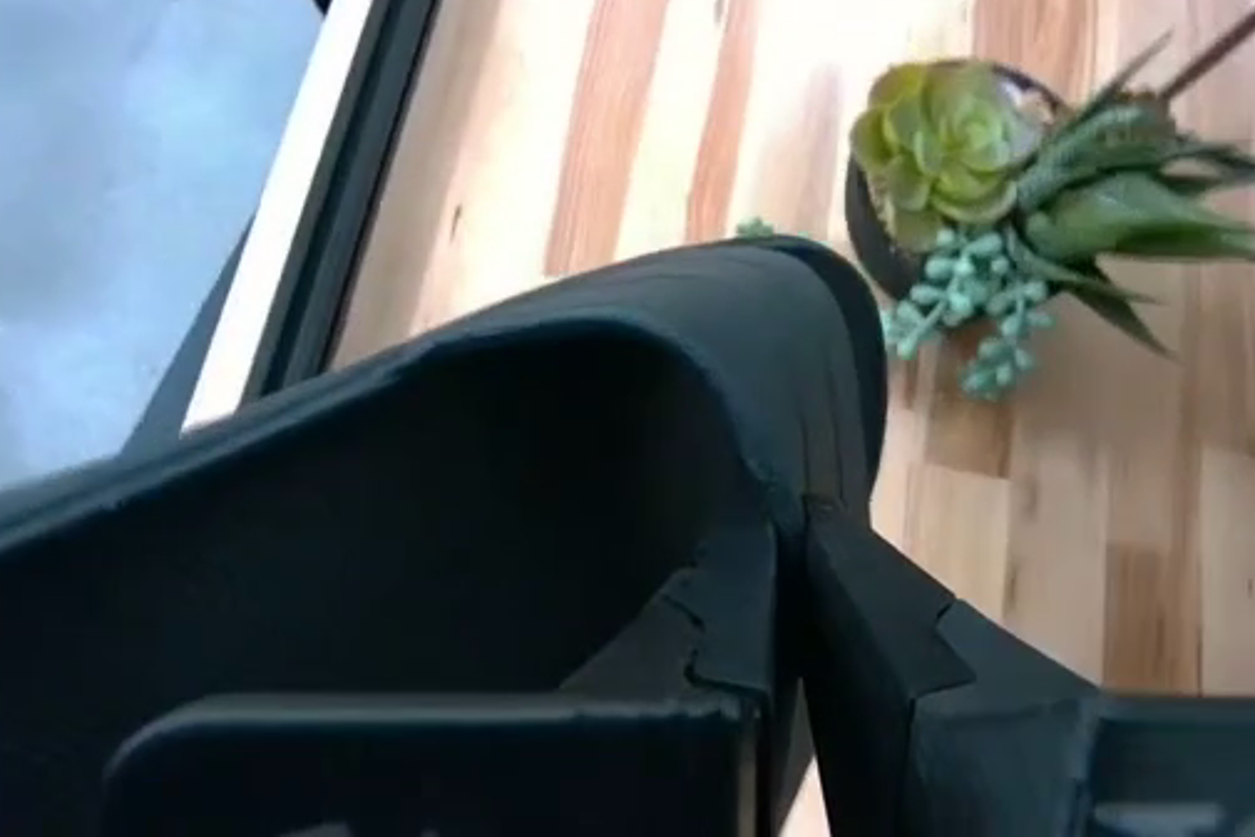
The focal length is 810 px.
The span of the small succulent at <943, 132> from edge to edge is 5.8 centimetres.
